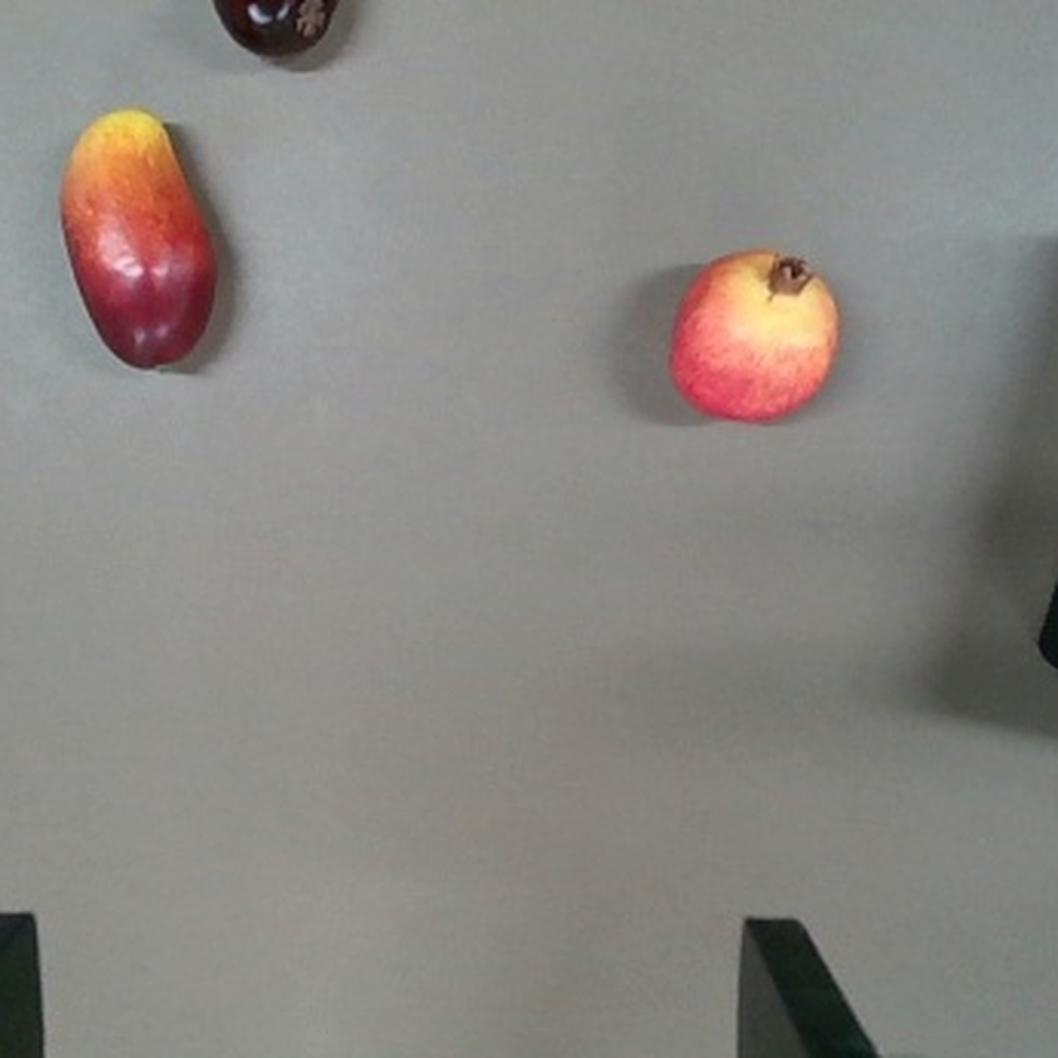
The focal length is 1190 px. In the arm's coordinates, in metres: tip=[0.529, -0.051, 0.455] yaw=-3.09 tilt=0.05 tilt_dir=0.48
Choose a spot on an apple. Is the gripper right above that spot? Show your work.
Apple: at (755, 326)
Where the gripper would land: (482, 555)
Error right in the image ≈ 0.126 m
Error up in the image ≈ 0.110 m
Image right, in the arm's axes = (cos(yaw), sin(yaw)) = (cos(-3.09), sin(-3.09)) = (-0.999, -0.052)
Image up, in the arm's axes = (-sin(yaw), cos(yaw)) = (0.052, -0.999)
Move = error right × image right + error up × image up = 0.126 × (-0.999, -0.052) + 0.110 × (0.052, -0.999) = (-0.120, -0.116) m
New position = tip + move = (0.529, -0.051) + (-0.120, -0.116) = (0.409, -0.167) m
Distance to move = √((-0.120)² + (-0.116)²) = 0.167 m
Lined up (within 0.02 m)? 0.167 ≥ 0.02, so no
